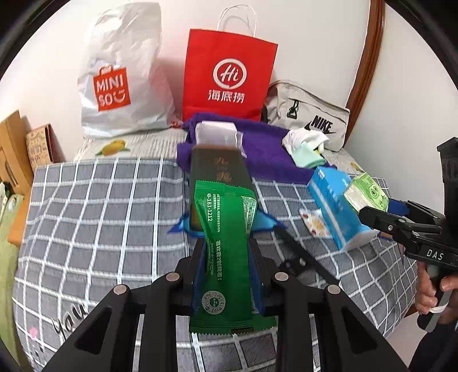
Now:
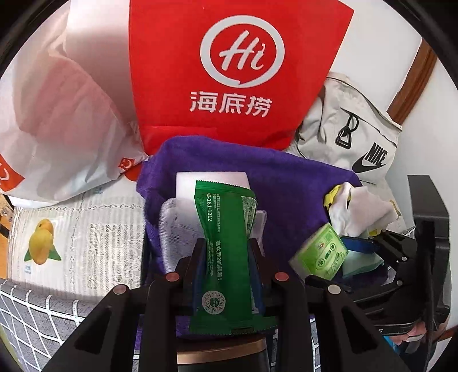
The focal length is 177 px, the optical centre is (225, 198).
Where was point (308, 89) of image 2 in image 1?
[261, 87]
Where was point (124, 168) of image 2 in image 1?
[172, 124]
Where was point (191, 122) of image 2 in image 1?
[208, 105]
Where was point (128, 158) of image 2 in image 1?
[174, 121]
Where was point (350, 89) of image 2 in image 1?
[292, 87]
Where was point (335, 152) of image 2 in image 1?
[288, 122]
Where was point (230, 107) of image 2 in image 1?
[226, 98]
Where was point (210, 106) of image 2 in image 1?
[217, 97]
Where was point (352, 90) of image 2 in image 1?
[294, 87]
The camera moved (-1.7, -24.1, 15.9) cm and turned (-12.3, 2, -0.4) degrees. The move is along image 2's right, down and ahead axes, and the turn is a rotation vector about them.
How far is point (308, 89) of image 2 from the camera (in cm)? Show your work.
In image 1: (261, 87)
Lens distortion: too large to triangulate
Depth ≈ 17.1 cm
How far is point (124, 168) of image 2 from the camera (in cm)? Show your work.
In image 1: (172, 124)
Lens distortion: too large to triangulate
Depth ≈ 20.5 cm
